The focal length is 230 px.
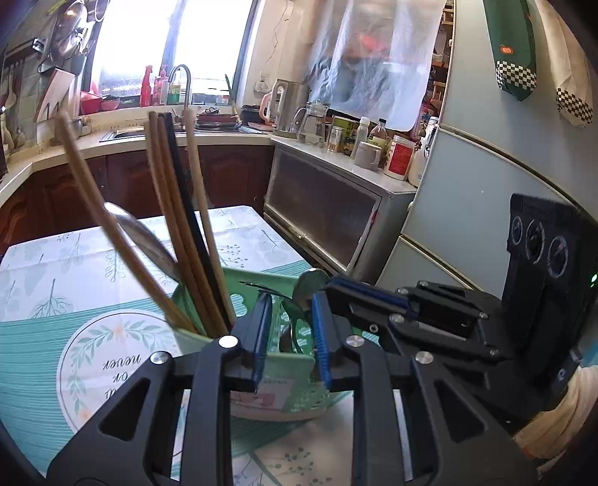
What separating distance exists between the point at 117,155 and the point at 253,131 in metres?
0.62

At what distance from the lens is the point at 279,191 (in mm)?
926

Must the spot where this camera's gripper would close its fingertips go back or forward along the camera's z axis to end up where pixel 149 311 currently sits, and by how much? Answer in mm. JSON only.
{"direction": "forward", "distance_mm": 84}

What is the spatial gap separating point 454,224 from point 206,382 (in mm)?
645

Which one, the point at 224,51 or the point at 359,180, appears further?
the point at 224,51

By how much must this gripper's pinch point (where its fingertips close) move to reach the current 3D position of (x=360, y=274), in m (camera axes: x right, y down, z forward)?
(0.195, 0.077, 0.547)

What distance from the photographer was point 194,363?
0.07 meters

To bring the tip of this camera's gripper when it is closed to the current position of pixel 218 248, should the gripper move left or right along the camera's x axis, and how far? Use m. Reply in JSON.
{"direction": "left", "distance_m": 0.124}

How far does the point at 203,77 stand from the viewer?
1109 millimetres

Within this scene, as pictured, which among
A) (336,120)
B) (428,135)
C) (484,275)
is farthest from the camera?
(336,120)

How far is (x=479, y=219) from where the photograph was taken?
0.46 metres

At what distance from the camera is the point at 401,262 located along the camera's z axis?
2.065ft

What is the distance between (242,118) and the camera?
46.28 inches

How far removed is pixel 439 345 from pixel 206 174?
907 millimetres

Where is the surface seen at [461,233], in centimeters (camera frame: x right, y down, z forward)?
(43.7, -1.1, 49.8)

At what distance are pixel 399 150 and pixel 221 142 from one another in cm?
67.5

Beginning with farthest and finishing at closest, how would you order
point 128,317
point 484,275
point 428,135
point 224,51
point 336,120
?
point 224,51
point 336,120
point 428,135
point 484,275
point 128,317

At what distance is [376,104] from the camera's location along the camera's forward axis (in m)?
0.88

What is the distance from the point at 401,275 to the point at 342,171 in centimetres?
36.3

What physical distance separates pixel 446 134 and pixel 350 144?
0.46 metres

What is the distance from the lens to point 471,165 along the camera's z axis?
45.7 cm

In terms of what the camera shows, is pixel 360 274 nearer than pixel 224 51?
Yes

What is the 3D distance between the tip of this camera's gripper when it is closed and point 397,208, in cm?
57.2

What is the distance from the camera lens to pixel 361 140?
0.85m

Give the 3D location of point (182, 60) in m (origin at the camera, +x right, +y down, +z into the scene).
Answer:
(-0.717, -1.108, 0.963)

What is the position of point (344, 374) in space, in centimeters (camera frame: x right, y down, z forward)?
(1.5, 4.3, 6.2)

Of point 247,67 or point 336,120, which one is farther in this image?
point 247,67
